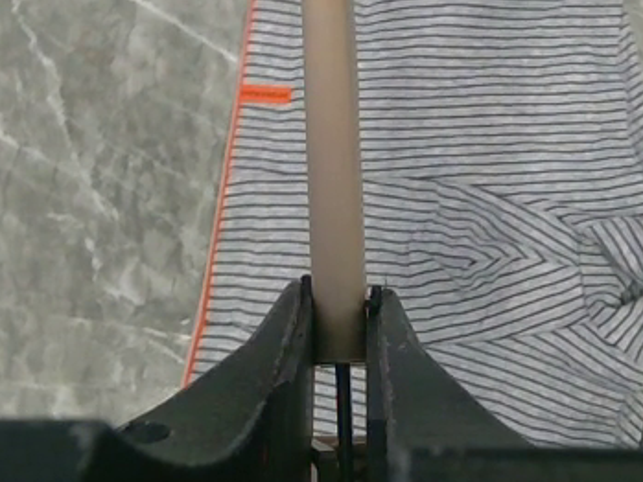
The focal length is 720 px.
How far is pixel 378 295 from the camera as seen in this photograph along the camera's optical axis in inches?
5.43

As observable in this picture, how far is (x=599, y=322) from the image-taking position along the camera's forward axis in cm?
38.7

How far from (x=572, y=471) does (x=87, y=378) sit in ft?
1.258

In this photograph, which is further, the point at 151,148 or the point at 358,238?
the point at 151,148

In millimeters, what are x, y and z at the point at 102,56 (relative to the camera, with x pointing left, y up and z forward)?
(124, 105, 415)

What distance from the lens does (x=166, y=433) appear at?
77 millimetres

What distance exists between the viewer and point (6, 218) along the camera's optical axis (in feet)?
1.308

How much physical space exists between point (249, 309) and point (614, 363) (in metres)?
0.200

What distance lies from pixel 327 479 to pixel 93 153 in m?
0.324

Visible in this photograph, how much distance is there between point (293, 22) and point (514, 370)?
0.238 meters

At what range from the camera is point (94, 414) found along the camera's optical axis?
384mm

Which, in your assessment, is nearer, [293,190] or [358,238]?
[358,238]

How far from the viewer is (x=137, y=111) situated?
16.18 inches

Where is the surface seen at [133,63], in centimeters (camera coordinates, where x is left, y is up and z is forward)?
(10.6, 10.1, 41.5)

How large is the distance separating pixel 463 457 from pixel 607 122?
43.0 cm

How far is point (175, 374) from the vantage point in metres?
0.389

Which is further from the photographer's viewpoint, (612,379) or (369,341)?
(612,379)

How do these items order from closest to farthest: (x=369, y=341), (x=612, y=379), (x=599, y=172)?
(x=369, y=341), (x=612, y=379), (x=599, y=172)

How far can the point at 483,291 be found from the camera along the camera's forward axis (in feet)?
1.324

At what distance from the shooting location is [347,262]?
0.445ft

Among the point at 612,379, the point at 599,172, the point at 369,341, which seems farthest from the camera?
the point at 599,172

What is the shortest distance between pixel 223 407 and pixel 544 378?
344mm

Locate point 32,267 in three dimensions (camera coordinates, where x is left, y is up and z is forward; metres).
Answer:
(0.153, -0.014, 0.395)
